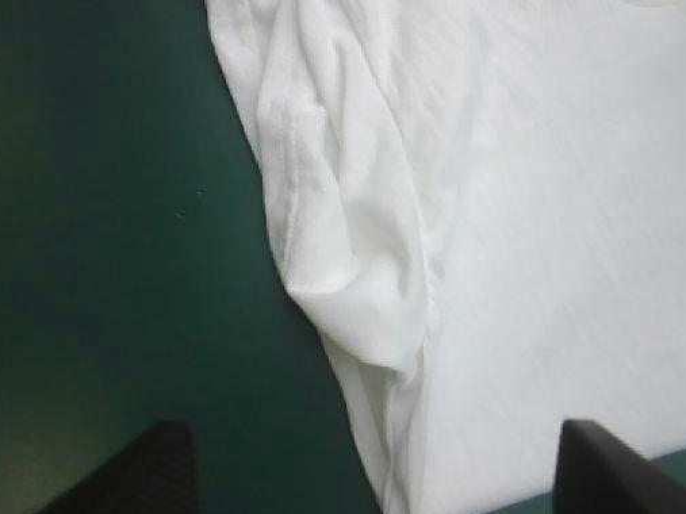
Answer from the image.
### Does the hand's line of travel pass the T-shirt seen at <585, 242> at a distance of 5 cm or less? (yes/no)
No.

